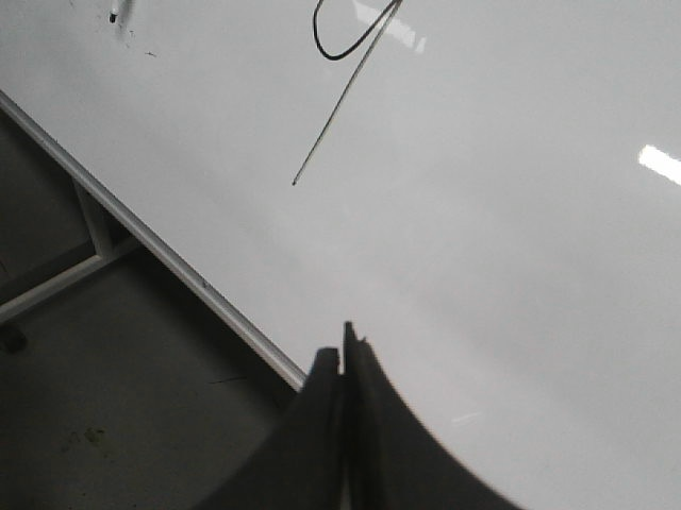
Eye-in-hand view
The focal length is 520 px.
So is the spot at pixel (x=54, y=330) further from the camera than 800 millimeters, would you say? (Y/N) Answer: Y
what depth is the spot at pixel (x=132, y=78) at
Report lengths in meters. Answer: 0.522
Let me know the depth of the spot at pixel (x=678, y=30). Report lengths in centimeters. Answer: 28.6
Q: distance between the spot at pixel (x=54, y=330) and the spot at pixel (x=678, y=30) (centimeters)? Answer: 128.0
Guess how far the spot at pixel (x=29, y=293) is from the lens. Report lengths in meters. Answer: 1.178
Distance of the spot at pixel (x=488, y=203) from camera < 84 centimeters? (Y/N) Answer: Y
